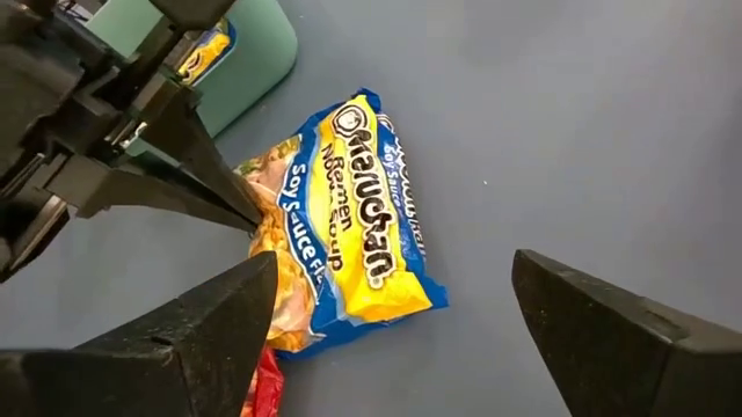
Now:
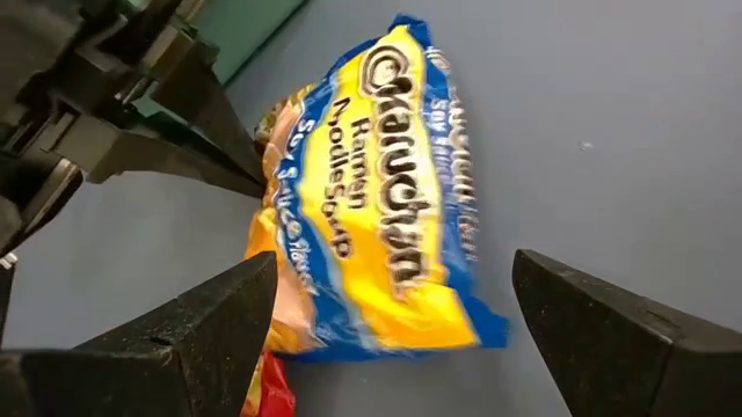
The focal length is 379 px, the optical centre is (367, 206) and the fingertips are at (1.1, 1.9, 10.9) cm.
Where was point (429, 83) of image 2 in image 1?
[381, 136]
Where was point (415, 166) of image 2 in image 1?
[380, 191]
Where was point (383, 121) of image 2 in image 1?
[353, 162]
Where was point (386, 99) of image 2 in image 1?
[355, 146]
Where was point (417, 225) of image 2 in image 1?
[386, 232]
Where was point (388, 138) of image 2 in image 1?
[359, 174]
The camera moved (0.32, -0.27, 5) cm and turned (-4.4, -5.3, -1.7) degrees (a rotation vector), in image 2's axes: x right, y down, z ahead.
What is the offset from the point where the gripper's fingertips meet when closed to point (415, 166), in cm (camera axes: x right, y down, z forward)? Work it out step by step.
Match in image 1: (380, 191)
Lens distortion: small
With the camera's turn undone = (380, 191) rotated by (4.4, 5.3, 1.7) degrees = (416, 162)
Shift in y = 162 - 166 = -4 px, too small to triangulate
Estimated depth ≈ 12.2 cm
Right of the camera = (x - centre x) · depth / focal length = (415 - 367) · 12.2 / 379 = 1.5 cm
Down from the camera = (y - centre y) · depth / focal length = (166 - 206) · 12.2 / 379 = -1.3 cm
Offset = (right, down, depth) - fingertips = (1.5, -1.3, 12.2) - (1.1, 1.9, 10.9) = (0.4, -3.2, 1.3) cm
Between the fingers? no
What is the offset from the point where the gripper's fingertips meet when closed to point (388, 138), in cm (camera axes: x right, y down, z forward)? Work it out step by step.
Match in image 1: (359, 174)
Lens distortion: small
With the camera's turn undone = (359, 174) rotated by (4.4, 5.3, 1.7) degrees = (396, 145)
Shift in x = 396 - 388 = 8 px, too small to triangulate
Estimated depth ≈ 13.0 cm
Right of the camera = (x - centre x) · depth / focal length = (388 - 367) · 13.0 / 379 = 0.7 cm
Down from the camera = (y - centre y) · depth / focal length = (138 - 206) · 13.0 / 379 = -2.3 cm
Offset = (right, down, depth) - fingertips = (0.7, -2.3, 13.0) - (1.1, 1.9, 10.9) = (-0.4, -4.2, 2.1) cm
Between the fingers? no
